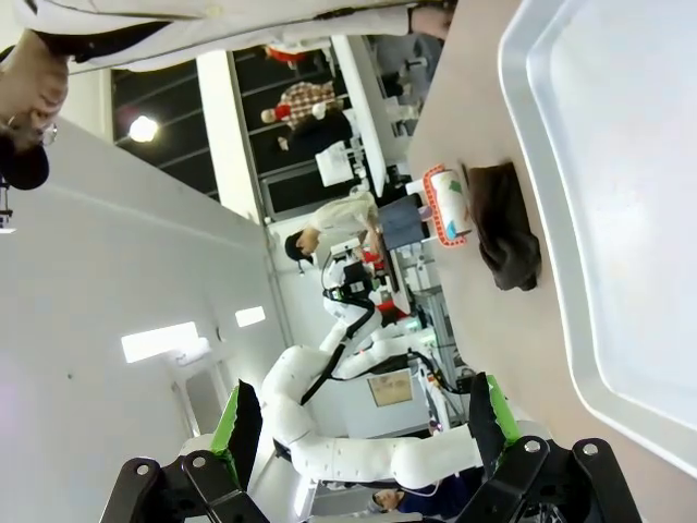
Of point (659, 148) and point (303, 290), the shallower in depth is point (659, 148).
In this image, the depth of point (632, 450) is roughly 0.28 metres.
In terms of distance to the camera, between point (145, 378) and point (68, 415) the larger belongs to point (145, 378).
